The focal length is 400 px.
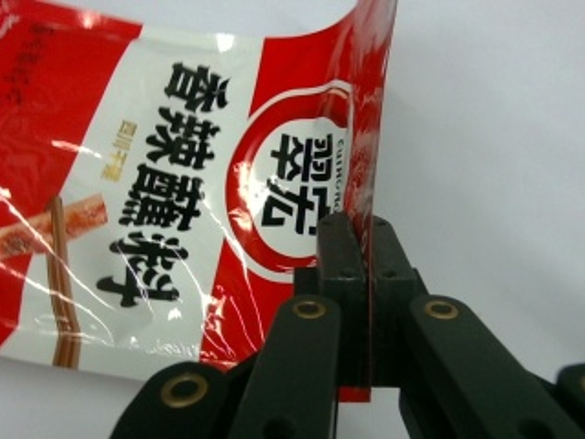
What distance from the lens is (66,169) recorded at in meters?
0.147

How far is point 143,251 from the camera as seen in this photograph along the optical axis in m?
0.144

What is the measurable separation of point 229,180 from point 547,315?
0.419 ft

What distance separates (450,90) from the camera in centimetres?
17.8

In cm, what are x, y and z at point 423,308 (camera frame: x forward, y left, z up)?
(6.9, -2.3, -1.6)

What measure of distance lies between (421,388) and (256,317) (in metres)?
0.076

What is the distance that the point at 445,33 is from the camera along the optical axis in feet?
0.631

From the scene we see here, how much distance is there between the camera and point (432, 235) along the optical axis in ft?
0.490

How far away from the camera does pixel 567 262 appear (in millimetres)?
144

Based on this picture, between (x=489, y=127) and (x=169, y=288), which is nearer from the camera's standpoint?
(x=169, y=288)

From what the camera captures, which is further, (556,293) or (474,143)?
(474,143)

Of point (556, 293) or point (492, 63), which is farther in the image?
point (492, 63)

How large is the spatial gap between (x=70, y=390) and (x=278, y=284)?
74 millimetres

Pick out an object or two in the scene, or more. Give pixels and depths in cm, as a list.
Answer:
- red seasoning sachet (148, 174): 15.7 cm

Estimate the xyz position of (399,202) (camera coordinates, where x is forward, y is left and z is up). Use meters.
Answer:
(0.155, -0.042, 0.007)

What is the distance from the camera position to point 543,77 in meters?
0.180

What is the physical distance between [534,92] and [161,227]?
0.173m

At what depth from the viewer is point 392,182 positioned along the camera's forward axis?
159mm
